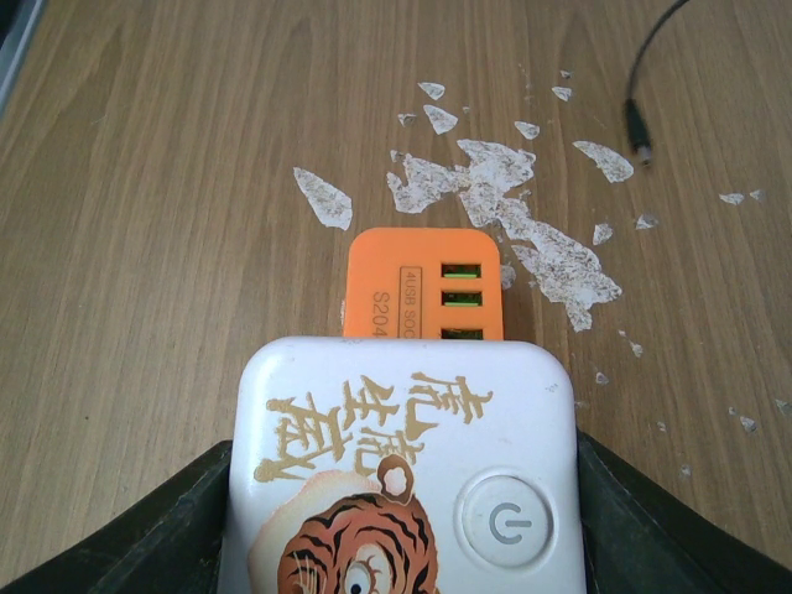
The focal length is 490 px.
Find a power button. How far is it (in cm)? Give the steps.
Location: (507, 522)
Edges: (472, 488), (539, 555)
Apparent size = √((539 - 472)² + (555 - 488)²) = 95 px
True size ≈ 1.3 cm
Distance from the camera = focal length · true size / apparent size = 490 · 1.3 / 95 = 6.7 cm
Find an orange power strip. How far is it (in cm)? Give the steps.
Location: (418, 284)
Edges: (348, 282), (501, 284)
Apparent size = √((501 - 348)² + (284 - 282)²) = 153 px
True size ≈ 4.8 cm
Distance from the camera = focal length · true size / apparent size = 490 · 4.8 / 153 = 15.4 cm
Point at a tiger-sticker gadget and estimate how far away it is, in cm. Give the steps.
Location: (369, 543)
Edges: (265, 524), (430, 524)
Apparent size = 430 - 265 = 165 px
True size ≈ 2.5 cm
Distance from the camera = focal length · true size / apparent size = 490 · 2.5 / 165 = 7.4 cm
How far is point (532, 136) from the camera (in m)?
0.209
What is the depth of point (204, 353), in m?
0.177
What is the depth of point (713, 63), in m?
0.222
